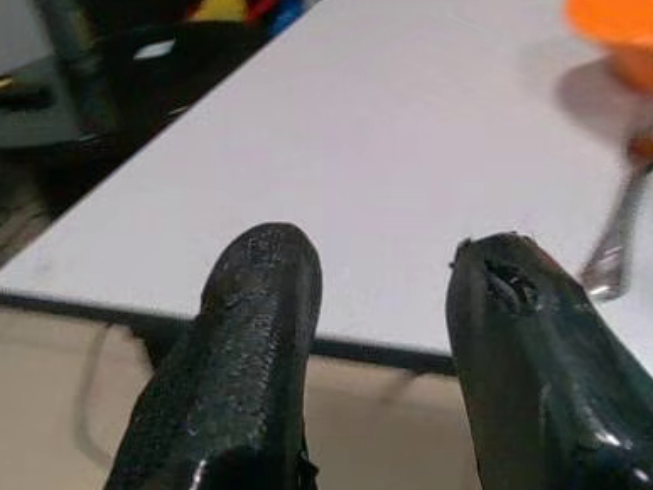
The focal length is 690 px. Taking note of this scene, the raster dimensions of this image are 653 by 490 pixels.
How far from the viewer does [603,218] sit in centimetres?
35.2

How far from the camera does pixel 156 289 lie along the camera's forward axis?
383 millimetres

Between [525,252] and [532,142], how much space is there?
1.206ft

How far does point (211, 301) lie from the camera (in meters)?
0.078

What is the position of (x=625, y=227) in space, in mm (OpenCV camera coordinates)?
(149, -9, 342)

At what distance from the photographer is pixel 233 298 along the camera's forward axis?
76 mm

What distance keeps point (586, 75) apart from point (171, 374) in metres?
0.492

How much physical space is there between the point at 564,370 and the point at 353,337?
256 mm

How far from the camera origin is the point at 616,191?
369mm

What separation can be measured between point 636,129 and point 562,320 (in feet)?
1.278

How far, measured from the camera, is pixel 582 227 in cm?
35.1

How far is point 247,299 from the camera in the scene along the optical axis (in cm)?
7.5

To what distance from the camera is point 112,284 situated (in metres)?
0.395

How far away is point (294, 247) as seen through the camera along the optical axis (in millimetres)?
91

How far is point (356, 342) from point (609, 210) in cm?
15.3

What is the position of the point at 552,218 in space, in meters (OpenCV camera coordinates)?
(0.119, -0.014, 0.361)

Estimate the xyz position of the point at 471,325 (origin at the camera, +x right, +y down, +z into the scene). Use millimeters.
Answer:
(18, 10, 84)
